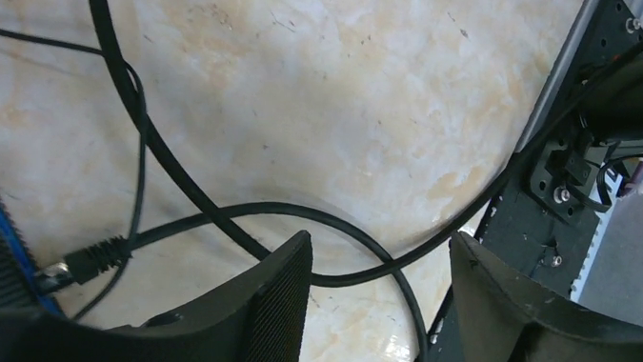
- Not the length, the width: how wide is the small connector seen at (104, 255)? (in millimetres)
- 13mm.
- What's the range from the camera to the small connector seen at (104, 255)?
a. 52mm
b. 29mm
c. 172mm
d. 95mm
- c
